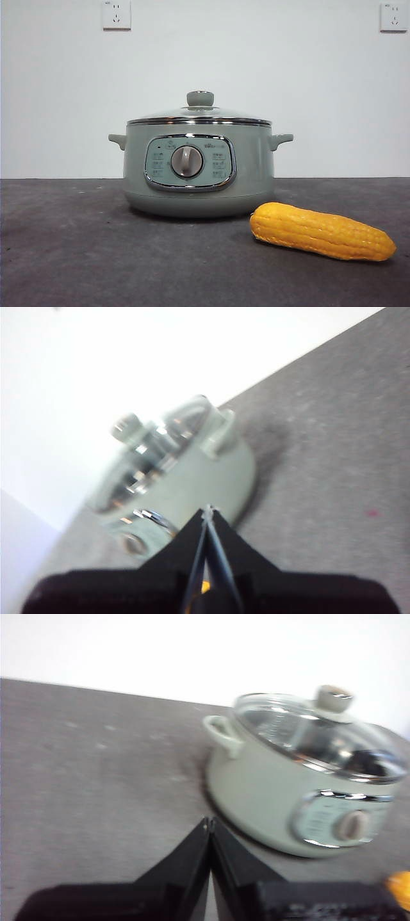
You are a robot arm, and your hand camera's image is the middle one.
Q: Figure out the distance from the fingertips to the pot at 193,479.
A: Distance is 23.1 centimetres.
